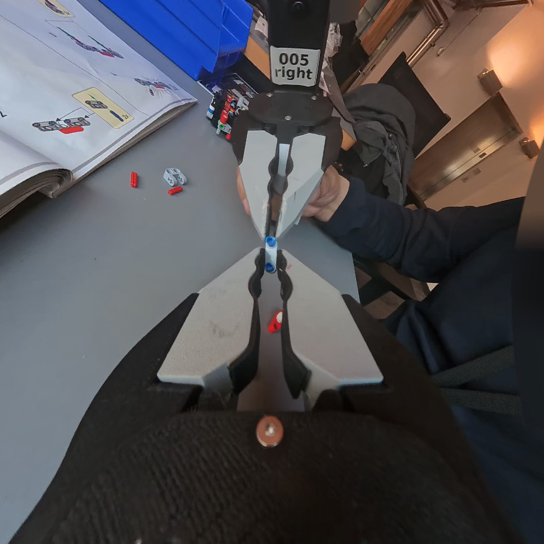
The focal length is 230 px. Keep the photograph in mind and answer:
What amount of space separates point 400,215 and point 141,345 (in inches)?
14.17

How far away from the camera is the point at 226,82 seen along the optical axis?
44.6 centimetres

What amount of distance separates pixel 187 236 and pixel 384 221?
10.43 inches

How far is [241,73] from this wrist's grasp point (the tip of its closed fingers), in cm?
56.2

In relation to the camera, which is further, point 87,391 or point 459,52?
point 459,52

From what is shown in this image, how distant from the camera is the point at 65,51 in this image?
0.213m

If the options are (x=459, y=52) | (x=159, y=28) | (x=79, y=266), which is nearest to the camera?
(x=79, y=266)

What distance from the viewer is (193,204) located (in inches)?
8.73

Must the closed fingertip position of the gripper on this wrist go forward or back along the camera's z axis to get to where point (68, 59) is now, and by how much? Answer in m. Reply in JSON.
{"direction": "forward", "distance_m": 0.057}

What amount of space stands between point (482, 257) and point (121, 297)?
376mm

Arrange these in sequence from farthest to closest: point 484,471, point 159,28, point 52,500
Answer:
point 159,28 → point 484,471 → point 52,500

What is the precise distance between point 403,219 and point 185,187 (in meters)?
0.297

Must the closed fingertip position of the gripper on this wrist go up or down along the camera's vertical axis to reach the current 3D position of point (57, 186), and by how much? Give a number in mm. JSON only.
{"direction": "up", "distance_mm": 40}

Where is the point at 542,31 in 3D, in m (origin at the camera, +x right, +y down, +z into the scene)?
(3.952, -3.505, 3.332)

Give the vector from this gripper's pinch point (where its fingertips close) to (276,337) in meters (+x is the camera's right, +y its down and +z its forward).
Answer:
(0.004, 0.072, 0.045)

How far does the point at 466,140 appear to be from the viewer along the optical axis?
4.550 m

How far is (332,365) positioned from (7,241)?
17.6cm

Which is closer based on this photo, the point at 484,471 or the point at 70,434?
the point at 70,434

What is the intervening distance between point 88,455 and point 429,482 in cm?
6.9

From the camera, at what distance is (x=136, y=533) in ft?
0.123

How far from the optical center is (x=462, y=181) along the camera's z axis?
15.679 feet

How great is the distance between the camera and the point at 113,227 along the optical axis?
16.2 cm

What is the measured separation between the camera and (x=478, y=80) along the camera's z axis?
4105mm

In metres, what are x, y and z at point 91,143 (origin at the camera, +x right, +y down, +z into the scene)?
(-0.143, -0.102, 0.182)

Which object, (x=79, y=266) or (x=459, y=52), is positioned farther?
(x=459, y=52)

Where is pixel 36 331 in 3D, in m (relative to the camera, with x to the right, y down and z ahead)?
(-0.116, 0.030, 0.112)

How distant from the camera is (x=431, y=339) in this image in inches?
11.03
